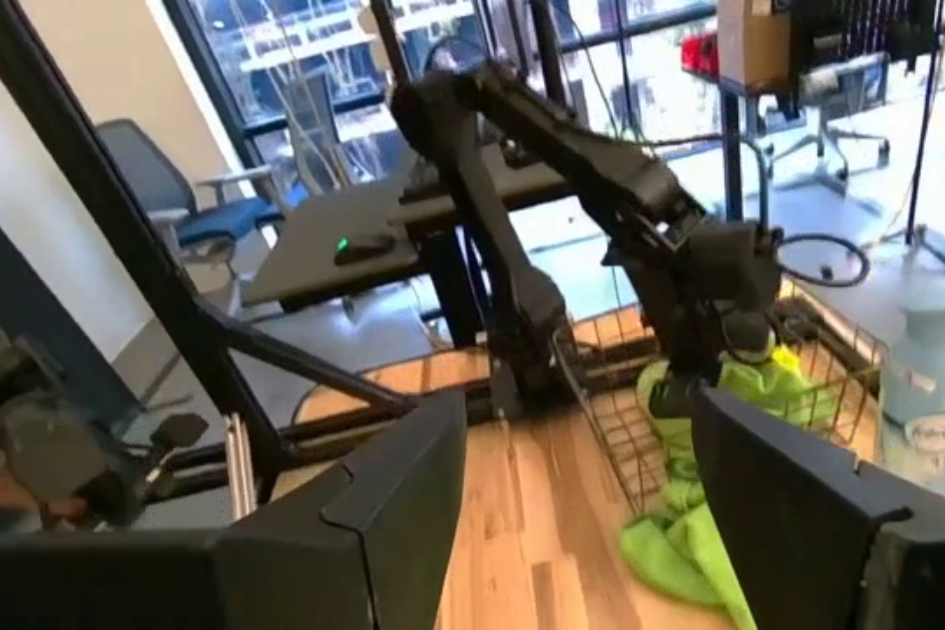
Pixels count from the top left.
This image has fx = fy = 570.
- Compute the x-y correction (gripper frame, no approach) needed to point the gripper at the green towel at column 672, row 548. (in centimeters)
- 11.1 cm right and 31.3 cm down, roughly.
- distance left right from fingers to the spray bottle, in centimeters?
- Roughly 27.0 cm right.
- Compute the distance along the gripper's forward axis from the finger tips to the green towel at column 672, row 548. (in centimeters)
- About 29.9 cm.
- tcp to the spray bottle along the approach axis, how far
(in centimeters)
- Around 26.6 cm to go.
